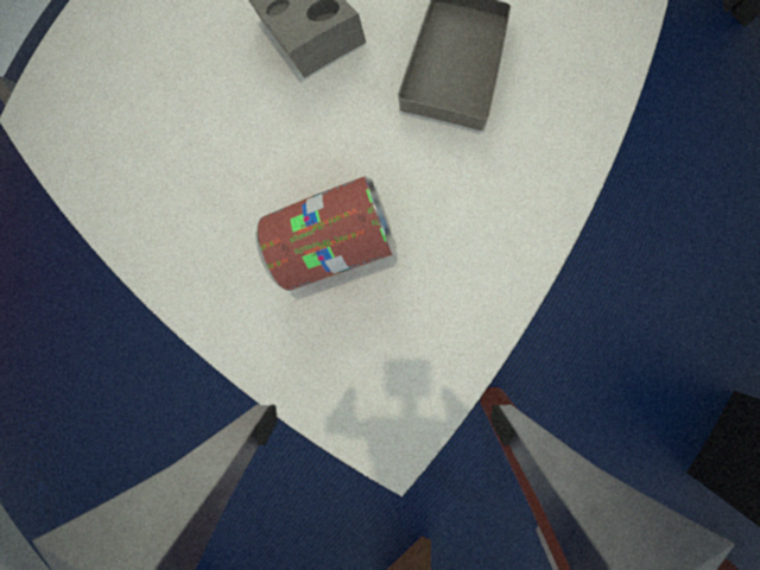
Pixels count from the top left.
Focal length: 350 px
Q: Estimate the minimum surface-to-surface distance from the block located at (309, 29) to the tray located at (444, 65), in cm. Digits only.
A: 6.2
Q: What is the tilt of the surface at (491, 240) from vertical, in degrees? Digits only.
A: 90
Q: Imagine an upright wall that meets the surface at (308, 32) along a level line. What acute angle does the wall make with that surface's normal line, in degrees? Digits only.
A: 1
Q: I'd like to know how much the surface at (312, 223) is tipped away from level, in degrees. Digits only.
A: 6
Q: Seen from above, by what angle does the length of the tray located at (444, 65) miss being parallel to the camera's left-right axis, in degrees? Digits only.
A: 74
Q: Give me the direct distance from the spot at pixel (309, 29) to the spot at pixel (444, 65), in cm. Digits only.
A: 15.3
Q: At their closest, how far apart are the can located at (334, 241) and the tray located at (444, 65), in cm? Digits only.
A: 9.2
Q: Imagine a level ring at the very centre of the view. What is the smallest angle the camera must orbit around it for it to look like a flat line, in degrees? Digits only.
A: 83
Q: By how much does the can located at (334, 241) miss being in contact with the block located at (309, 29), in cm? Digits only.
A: 16.2
